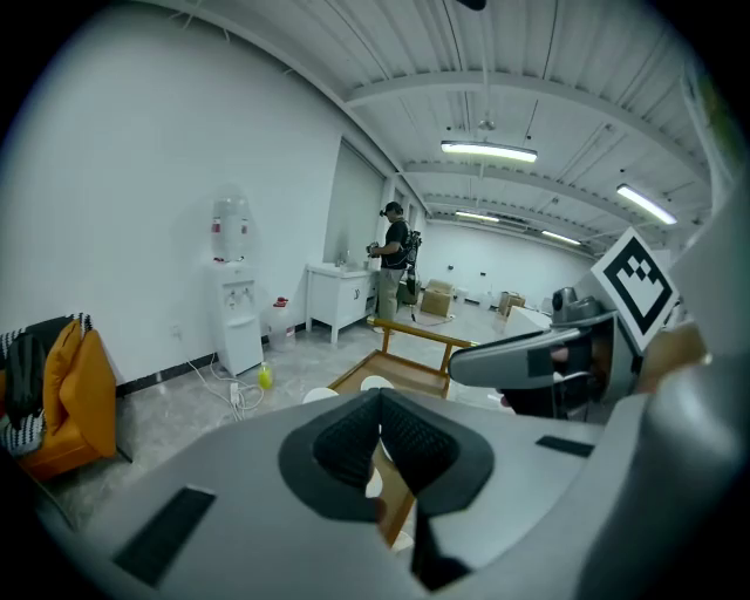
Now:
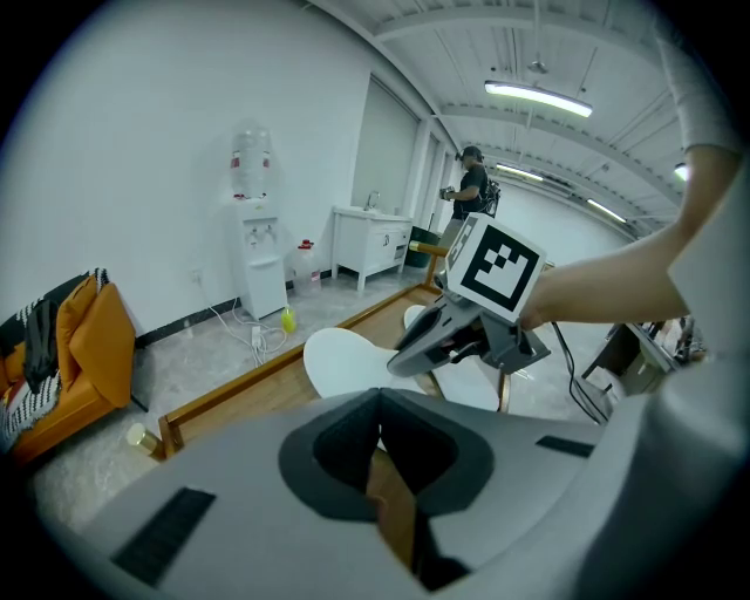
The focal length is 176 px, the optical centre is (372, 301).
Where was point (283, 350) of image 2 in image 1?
[261, 408]
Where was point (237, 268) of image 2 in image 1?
[215, 326]
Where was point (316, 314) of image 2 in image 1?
[292, 369]
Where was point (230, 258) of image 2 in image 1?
[208, 315]
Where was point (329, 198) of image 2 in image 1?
[303, 256]
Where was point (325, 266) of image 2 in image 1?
[299, 320]
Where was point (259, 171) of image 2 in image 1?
[238, 237]
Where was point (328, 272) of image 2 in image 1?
[302, 325]
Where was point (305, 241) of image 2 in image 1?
[280, 299]
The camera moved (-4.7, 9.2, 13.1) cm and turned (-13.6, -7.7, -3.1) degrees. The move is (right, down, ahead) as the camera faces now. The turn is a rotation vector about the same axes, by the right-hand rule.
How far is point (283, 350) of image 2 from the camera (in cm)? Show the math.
Same point in image 1: (261, 408)
Lens distortion: too large to triangulate
Depth by eye ~ 103.4 cm
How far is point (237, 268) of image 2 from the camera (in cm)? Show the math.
Same point in image 1: (215, 326)
Lens distortion: too large to triangulate
Depth by eye ~ 108.5 cm
